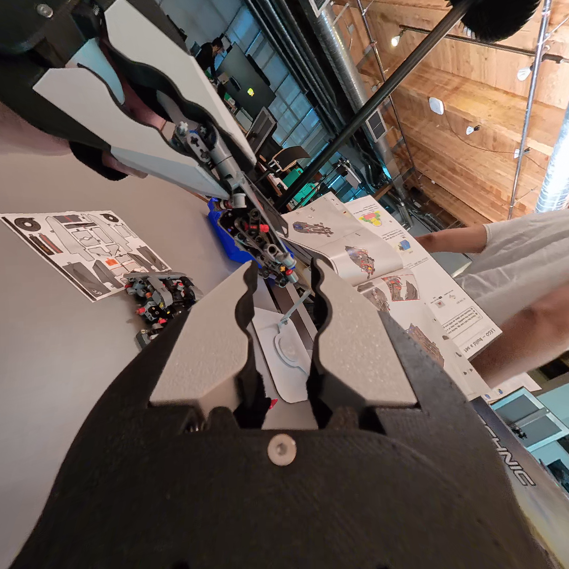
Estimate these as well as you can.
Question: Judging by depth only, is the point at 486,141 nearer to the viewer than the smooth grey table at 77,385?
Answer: no

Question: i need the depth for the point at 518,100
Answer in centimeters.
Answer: 292.9 cm

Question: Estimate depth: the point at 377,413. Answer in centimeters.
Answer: 6.1 cm

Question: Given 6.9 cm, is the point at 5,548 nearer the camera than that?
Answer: no

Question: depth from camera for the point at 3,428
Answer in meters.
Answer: 0.189 m

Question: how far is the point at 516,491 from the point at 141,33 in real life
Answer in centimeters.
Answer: 65.5 cm

